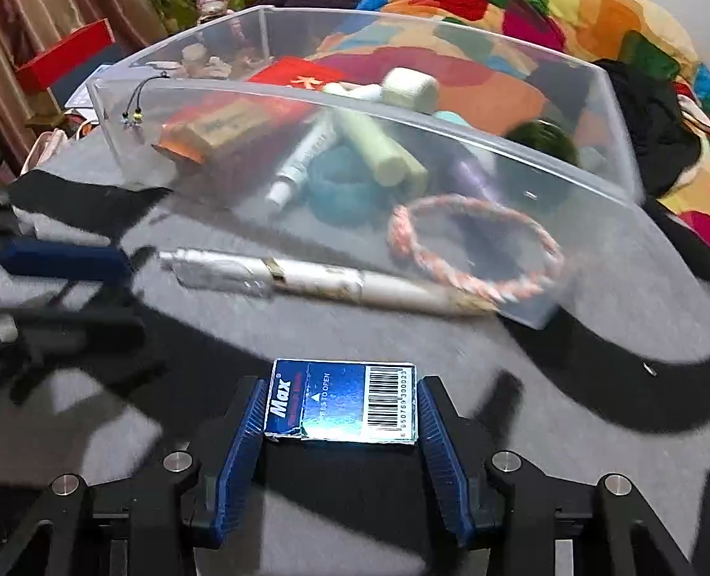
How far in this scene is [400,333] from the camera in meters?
0.145

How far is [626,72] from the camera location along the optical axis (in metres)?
0.469

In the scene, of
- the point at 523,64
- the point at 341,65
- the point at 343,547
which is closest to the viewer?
the point at 343,547

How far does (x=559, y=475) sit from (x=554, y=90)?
215 mm

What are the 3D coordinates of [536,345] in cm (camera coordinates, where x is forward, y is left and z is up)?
(14.2, -7.2, -2.3)

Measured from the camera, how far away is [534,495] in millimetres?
65

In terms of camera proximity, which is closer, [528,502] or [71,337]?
[528,502]

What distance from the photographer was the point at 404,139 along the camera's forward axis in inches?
4.41

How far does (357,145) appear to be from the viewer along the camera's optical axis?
122mm

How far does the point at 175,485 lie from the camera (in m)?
0.066

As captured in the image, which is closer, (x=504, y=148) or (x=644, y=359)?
(x=504, y=148)

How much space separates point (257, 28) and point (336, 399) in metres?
0.284

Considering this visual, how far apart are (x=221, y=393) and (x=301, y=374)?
1.23 inches

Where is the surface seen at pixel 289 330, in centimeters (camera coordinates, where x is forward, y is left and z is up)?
(14.6, 2.5, -1.6)

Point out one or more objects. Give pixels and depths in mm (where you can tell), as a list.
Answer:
- grey cloth (666,464)
- clear plastic bin (606,126)
- patchwork quilt (566,19): 548 mm
- braided bracelet (474,248)
- small blue Max staple box (345,399): 117 mm

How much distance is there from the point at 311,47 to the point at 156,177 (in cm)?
15.6

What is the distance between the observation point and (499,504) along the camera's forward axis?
0.067 meters

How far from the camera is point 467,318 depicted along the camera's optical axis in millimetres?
150
